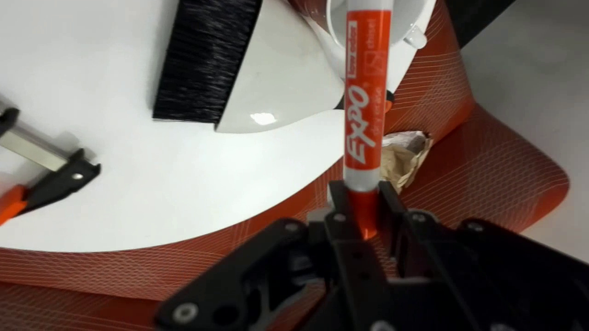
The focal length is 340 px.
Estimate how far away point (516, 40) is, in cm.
126.7
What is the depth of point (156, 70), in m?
0.313
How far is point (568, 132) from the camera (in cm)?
106.2
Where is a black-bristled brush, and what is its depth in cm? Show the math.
Pixel: (215, 22)
Edge pixels: (167, 49), (239, 67)
Span in the image = sqrt((239 - 167)**2 + (67 - 49)**2) = 74 px
True span ~ 6.3 cm
Depth = focal length * true span / span in the image = 340 * 6.3 / 74 = 28.9 cm
